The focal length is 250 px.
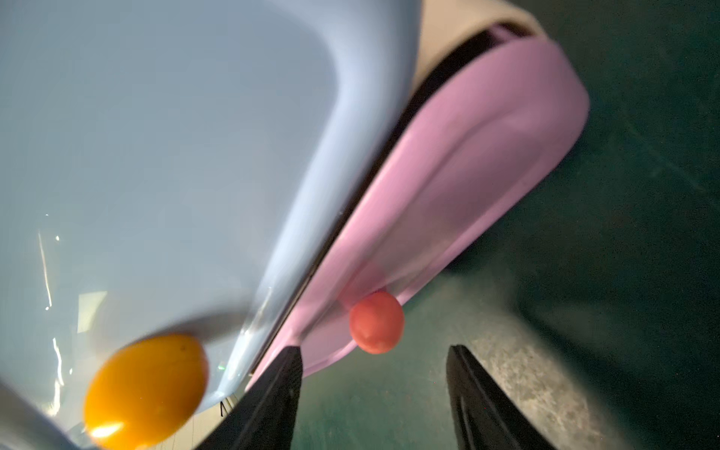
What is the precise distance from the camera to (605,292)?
0.278ft

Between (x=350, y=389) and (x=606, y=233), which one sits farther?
(x=350, y=389)

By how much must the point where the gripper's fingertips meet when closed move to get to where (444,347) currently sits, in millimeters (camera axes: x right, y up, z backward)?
(38, -9, -36)

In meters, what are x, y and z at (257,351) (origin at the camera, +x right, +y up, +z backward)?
(-0.055, -0.065, -0.136)

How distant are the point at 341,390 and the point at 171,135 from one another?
8.29 inches

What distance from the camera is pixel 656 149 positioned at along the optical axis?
0.248 ft

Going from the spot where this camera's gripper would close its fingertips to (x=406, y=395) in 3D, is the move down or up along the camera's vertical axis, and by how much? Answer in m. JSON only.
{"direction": "down", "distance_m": 0.044}

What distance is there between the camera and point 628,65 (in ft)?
0.262

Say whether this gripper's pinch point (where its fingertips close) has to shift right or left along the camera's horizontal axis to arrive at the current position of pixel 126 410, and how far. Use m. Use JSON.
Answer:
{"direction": "left", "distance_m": 0.072}

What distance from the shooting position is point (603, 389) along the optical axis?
8.5 centimetres

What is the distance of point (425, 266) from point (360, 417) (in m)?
0.133

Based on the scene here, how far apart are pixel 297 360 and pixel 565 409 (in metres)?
0.099

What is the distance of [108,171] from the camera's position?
0.042 m

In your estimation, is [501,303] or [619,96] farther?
[501,303]

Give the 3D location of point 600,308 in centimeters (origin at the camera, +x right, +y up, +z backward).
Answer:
(8.2, -2.7, -8.5)

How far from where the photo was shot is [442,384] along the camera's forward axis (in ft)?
0.429

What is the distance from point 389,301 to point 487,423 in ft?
0.194

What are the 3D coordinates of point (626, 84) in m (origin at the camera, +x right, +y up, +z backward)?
(0.085, 0.041, -0.080)

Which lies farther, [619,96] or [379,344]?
[379,344]

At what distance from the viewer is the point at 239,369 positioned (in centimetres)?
14.9

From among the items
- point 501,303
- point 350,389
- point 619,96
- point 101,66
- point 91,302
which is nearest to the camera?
point 101,66

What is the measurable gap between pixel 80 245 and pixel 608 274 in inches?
5.58

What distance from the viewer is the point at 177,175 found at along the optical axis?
45 millimetres

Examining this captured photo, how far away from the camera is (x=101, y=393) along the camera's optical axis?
2.83 inches

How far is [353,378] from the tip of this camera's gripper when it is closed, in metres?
0.109

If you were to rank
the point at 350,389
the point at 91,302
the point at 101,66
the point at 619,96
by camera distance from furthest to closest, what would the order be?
1. the point at 350,389
2. the point at 619,96
3. the point at 91,302
4. the point at 101,66

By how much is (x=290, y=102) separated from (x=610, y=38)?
0.358ft
